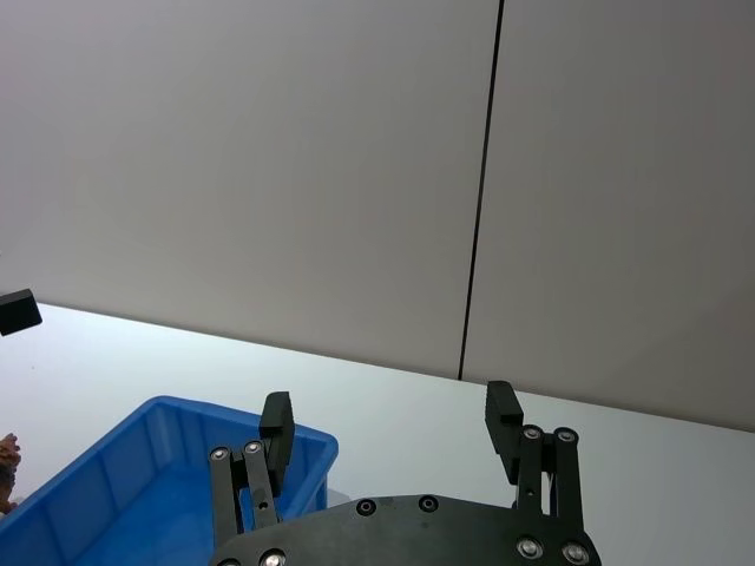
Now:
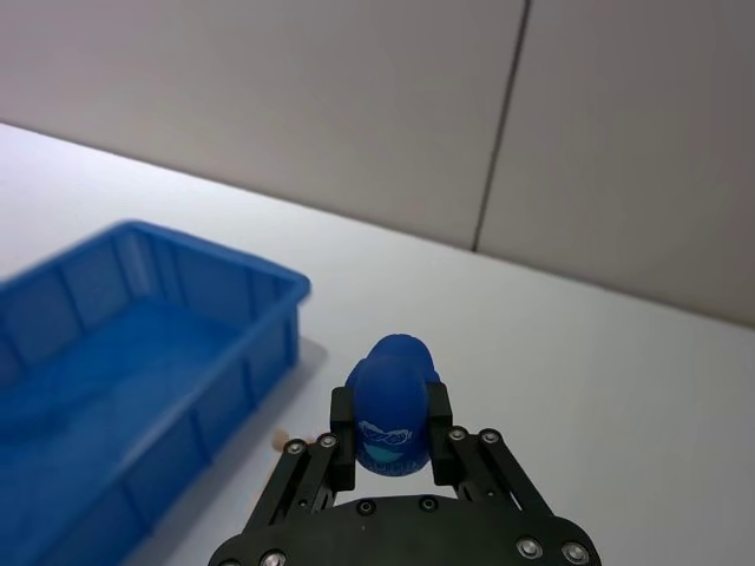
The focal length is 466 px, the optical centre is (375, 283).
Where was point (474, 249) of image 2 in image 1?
[460, 377]
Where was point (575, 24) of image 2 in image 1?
[523, 195]
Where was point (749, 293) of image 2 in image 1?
[705, 394]
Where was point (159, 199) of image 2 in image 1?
[164, 359]
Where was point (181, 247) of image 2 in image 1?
[210, 418]
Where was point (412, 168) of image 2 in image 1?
[399, 311]
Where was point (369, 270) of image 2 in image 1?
[374, 410]
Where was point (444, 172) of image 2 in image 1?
[428, 313]
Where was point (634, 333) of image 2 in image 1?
[618, 443]
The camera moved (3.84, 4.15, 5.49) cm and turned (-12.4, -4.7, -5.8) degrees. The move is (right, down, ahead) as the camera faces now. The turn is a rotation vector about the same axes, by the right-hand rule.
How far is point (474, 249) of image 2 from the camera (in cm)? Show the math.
Same point in image 1: (460, 377)
Lens distortion: small
Without the rotation = (460, 377) rotated by (12.4, 4.7, 5.8) degrees = (493, 286)
Parallax in y = 286 - 249 = 37 px
Pixels from centre = 286 - 283 = 3 px
Depth = (focal length * move down - pixels from centre * move ahead) / parallax = (466 * 4.15 - 3 * 5.49) / 37 = (1933.9 - 16.47) / 37 = 1917.43 / 37 = 51.8 cm
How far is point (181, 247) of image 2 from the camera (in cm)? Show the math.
Same point in image 1: (210, 418)
Lens distortion: small
Without the rotation = (210, 418) rotated by (12.4, 4.7, 5.8) degrees = (250, 297)
Parallax in x = 250 - 181 = 69 px
Pixels from centre = 250 - 375 = -125 px
Depth = (focal length * move right - pixels from centre * move ahead) / parallax = (466 * 3.84 - (-125) * 5.49) / 69 = (1789.44 - (-686.25)) / 69 = 2475.69 / 69 = 35.9 cm
